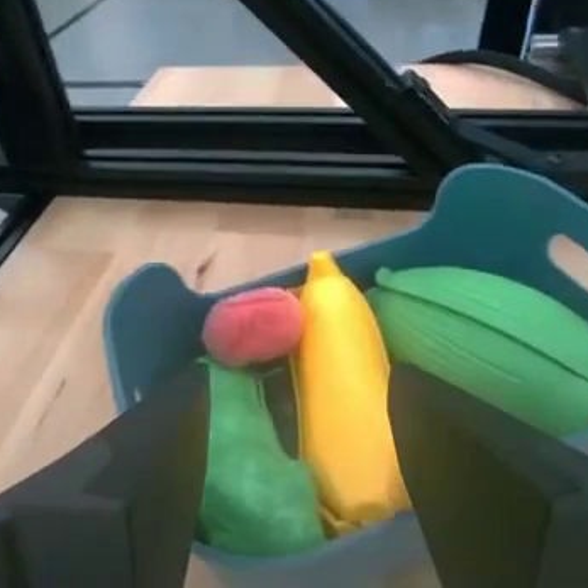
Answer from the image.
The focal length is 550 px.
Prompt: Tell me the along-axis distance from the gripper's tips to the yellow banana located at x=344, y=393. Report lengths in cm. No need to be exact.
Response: Approx. 4 centimeters.

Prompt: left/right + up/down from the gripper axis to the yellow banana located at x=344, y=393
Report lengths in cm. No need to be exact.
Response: 1 centimeter to the right; 3 centimeters down.

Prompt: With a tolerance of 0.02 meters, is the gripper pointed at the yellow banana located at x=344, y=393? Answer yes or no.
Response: No.

